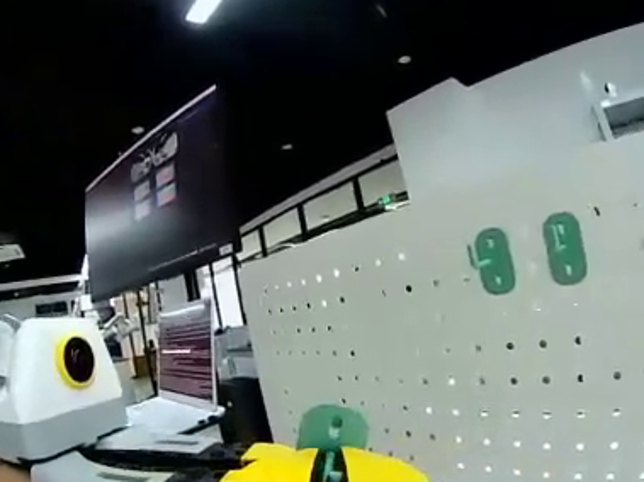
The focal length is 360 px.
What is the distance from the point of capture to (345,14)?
216.6 centimetres

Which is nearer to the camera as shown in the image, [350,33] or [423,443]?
[423,443]

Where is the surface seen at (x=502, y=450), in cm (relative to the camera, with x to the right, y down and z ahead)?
(13.7, 15.4, 21.2)

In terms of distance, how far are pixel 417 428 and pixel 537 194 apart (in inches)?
8.40

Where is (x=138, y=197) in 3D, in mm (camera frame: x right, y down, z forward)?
(-433, -112, 772)

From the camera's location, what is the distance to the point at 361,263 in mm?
318

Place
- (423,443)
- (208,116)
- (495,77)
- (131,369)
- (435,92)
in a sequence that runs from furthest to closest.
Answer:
(131,369) → (435,92) → (495,77) → (208,116) → (423,443)

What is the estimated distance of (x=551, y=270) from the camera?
195 mm

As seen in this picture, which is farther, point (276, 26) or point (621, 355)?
point (276, 26)

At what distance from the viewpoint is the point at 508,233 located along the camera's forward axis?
21.7 cm

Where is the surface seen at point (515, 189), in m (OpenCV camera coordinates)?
(0.127, -0.037, 0.212)

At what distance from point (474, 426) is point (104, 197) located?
0.998 meters

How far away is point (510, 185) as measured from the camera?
215 millimetres

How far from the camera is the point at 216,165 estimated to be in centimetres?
64.3

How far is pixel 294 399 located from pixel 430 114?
2.912m

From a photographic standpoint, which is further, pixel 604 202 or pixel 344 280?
pixel 344 280

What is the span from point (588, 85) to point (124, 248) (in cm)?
232.9

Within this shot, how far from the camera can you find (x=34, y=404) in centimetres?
10.3

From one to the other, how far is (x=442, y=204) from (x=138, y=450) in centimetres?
24.8

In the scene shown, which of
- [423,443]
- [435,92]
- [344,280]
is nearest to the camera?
[423,443]

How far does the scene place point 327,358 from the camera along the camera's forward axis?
0.355m

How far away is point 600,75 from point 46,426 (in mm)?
3021

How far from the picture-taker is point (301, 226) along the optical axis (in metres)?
4.661
